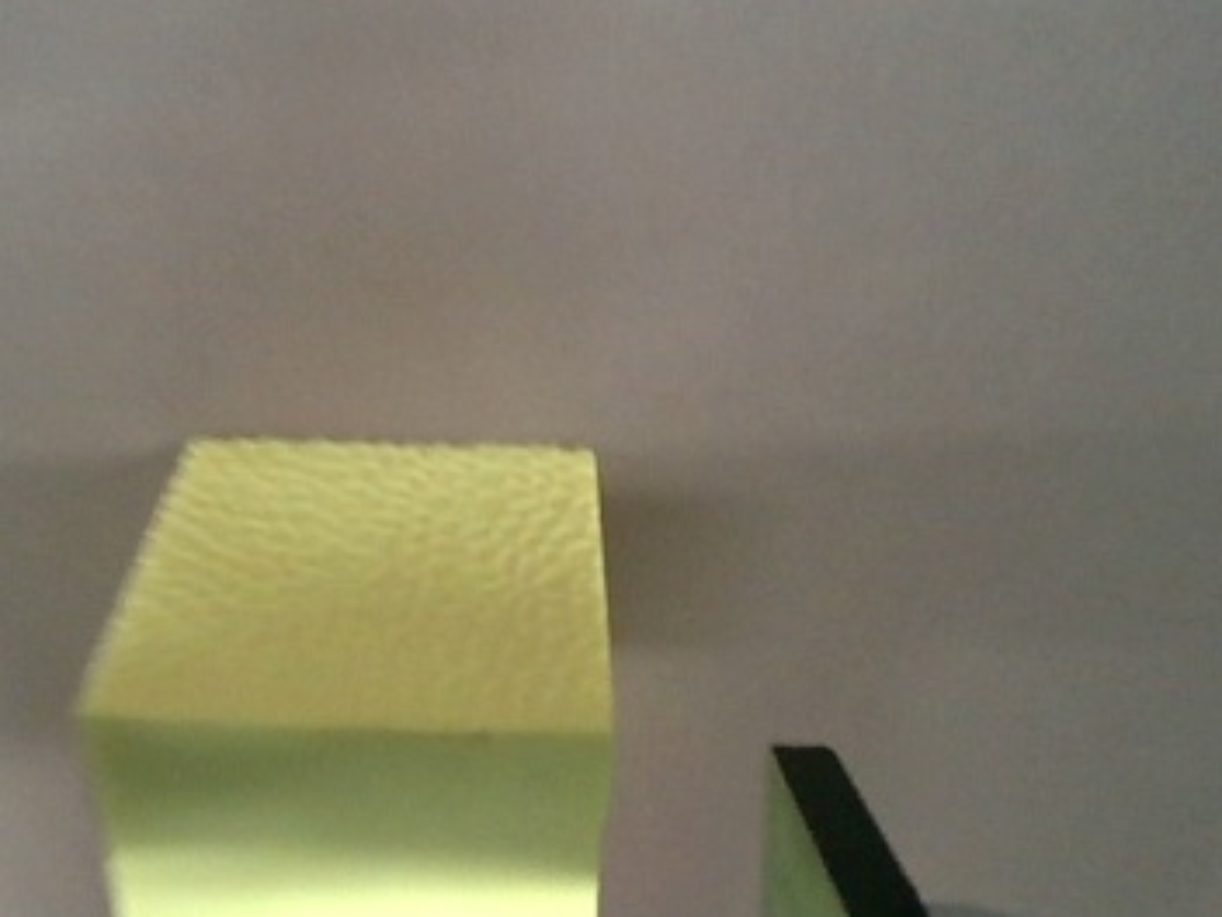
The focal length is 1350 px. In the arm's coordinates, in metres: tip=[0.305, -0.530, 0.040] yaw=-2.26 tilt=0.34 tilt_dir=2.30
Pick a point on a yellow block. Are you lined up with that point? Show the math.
Yellow block: pixel (348, 790)
Spot straight below the gripper: (370, 812)
Gap right in the image ≈ 0.000 m
Gap up in the image ≈ 0.020 m
Image right, in the arm's axes = (cos(yaw), sin(yaw)) = (cos(-2.26), sin(-2.26)) = (-0.636, -0.772)
Image up, in the arm's axes = (-sin(yaw), cos(yaw)) = (0.772, -0.636)
Move = gap right × image right + gap up × image up = 0.000 × (-0.636, -0.772) + 0.020 × (0.772, -0.636) = (0.015, -0.013) m
New position = tip + move = (0.305, -0.530) + (0.015, -0.013) = (0.320, -0.543) m
Distance to move = √(0.015² + (-0.013)²) = 0.01985 m
Lined up (within 0.02 m)? 0.01985 < 0.02, so yes
